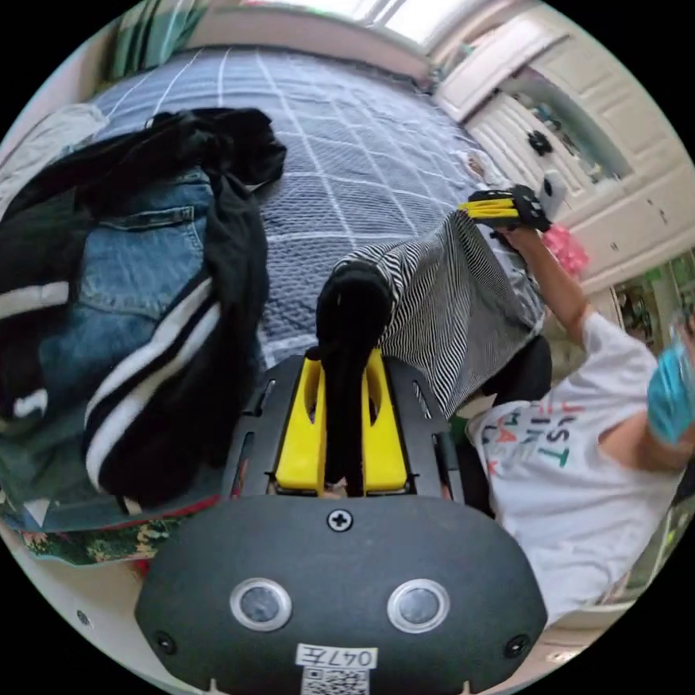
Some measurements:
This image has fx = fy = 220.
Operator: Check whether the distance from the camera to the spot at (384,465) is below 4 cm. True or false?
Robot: false
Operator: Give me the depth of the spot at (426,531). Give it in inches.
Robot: Close to 1.7 in.
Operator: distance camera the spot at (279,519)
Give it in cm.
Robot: Roughly 4.5 cm.
